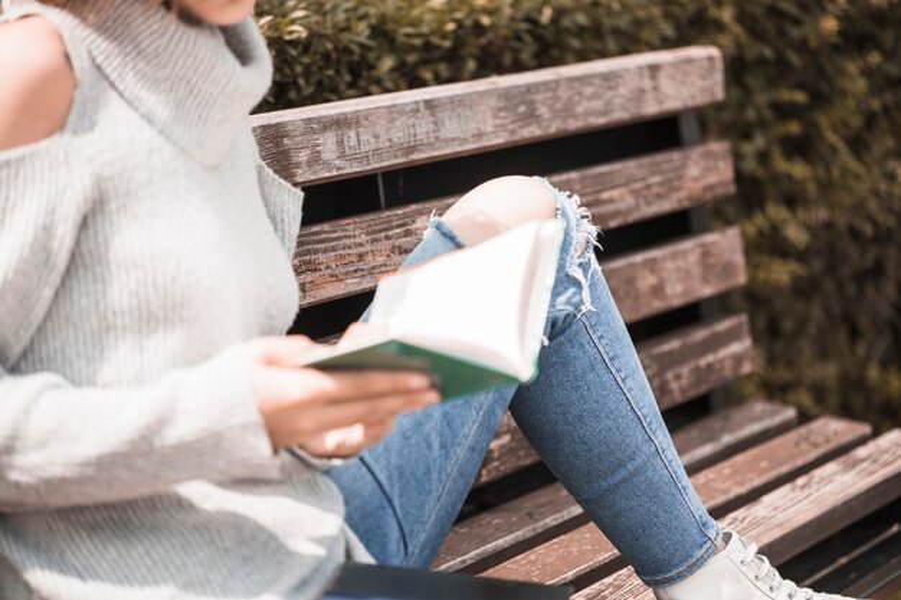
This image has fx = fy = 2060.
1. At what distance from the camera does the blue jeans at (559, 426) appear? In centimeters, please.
roughly 238.9 cm
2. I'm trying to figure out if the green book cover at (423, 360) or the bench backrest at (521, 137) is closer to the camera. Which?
the green book cover
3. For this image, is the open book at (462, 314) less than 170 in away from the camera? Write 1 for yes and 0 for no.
1
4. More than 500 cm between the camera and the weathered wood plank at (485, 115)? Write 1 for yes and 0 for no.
0
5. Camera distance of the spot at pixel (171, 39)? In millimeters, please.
roughly 2045 mm
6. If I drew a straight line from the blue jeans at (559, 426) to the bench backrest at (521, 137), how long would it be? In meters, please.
roughly 0.834 m
